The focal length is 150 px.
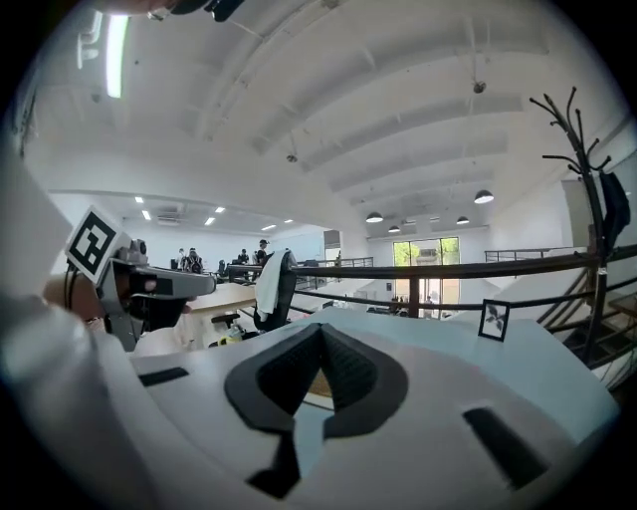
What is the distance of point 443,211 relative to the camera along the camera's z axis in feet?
16.662

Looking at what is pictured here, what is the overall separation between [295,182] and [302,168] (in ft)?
1.609

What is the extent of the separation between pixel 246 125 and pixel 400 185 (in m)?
4.824

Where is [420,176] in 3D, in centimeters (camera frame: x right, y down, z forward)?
(313.3, -230.9, 399.2)

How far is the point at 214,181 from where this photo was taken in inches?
94.87

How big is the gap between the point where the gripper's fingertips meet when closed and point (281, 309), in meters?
1.000

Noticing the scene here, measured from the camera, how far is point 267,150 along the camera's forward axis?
9.881 ft

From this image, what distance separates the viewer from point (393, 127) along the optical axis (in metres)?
2.480

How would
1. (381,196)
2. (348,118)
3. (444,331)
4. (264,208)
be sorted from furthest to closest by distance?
(381,196), (264,208), (348,118), (444,331)

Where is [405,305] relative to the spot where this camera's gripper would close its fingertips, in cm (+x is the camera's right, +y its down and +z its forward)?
(51.5, 28.9, 70.5)

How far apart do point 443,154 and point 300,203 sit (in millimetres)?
4242

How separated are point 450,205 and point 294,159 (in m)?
6.121

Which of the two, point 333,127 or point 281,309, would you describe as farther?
point 333,127

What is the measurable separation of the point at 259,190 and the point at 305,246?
373.1 cm

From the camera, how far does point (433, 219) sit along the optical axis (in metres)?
5.360

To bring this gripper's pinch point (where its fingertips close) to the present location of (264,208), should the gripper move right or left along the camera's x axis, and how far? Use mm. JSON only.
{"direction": "left", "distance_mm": 1350}

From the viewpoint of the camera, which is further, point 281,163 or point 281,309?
point 281,163

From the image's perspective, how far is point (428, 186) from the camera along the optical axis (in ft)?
13.830

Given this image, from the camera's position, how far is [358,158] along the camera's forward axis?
366.3cm

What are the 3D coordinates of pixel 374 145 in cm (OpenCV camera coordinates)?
(128.6, -253.1, 312.8)

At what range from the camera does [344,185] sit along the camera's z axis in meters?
4.831

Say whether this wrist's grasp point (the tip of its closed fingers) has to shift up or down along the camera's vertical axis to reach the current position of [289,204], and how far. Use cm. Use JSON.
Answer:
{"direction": "up", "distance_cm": 124.1}

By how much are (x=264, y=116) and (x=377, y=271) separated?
3135mm

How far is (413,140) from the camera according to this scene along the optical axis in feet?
9.096

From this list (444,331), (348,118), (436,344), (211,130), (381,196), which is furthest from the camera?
(381,196)

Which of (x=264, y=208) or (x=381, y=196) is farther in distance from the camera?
(x=381, y=196)

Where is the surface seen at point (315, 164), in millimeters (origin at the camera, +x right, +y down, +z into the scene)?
(-201, -2359, 3853)
